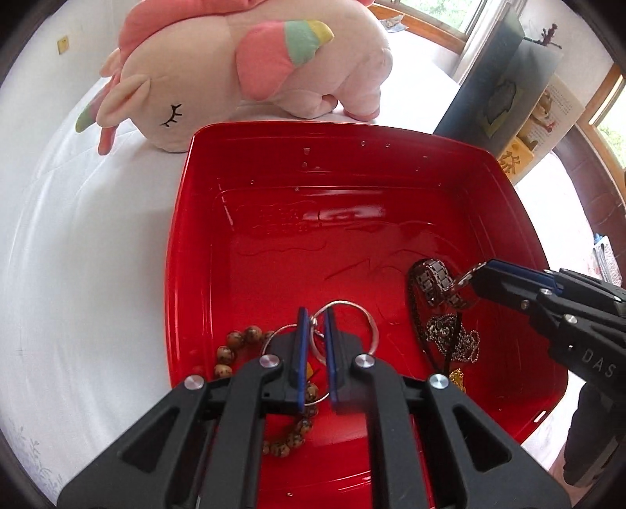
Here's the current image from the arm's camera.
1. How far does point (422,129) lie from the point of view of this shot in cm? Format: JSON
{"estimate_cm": 27.6}
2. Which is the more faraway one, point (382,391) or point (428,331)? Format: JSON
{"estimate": "point (428,331)"}
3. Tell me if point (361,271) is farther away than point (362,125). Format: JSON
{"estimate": true}
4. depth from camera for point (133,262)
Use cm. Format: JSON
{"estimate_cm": 14.4}
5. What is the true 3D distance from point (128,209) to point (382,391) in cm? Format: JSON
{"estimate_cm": 22.2}
